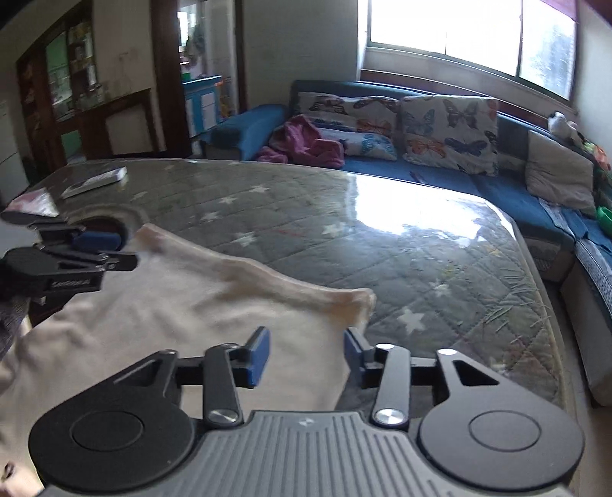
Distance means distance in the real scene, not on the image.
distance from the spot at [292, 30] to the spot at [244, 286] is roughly 6 ft
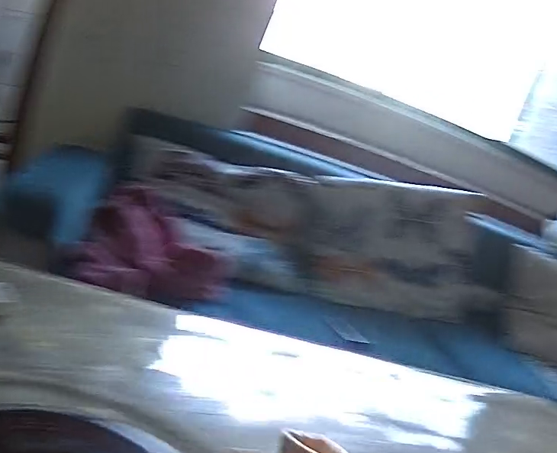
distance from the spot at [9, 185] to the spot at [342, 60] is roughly 6 ft
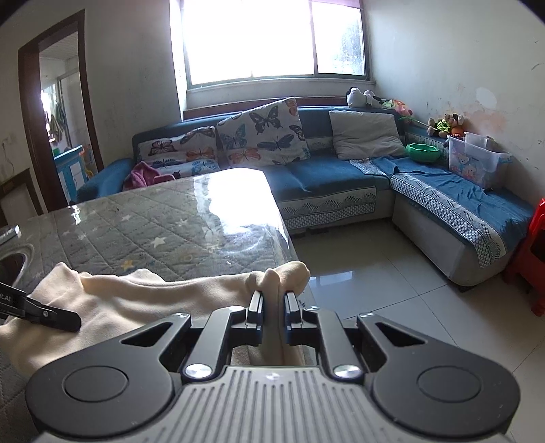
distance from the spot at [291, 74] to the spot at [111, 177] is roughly 7 ft
